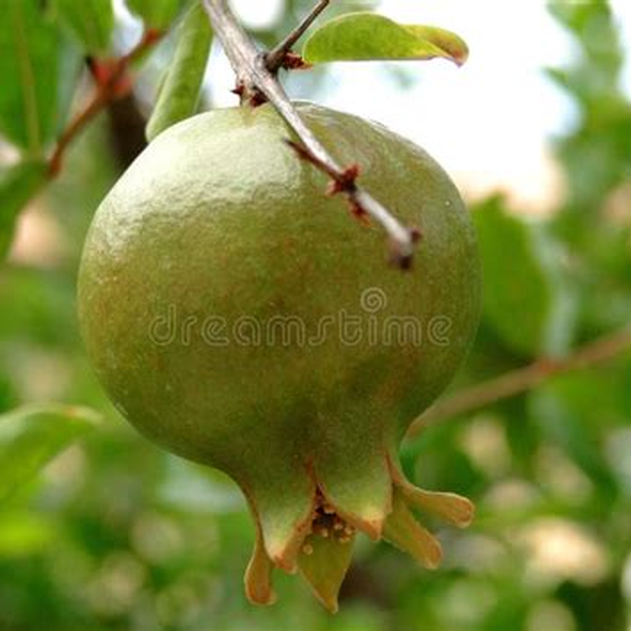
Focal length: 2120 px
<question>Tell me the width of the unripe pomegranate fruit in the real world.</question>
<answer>It measures about 6 centimetres.</answer>
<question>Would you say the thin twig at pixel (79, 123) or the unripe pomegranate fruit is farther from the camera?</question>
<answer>Probably the thin twig.</answer>
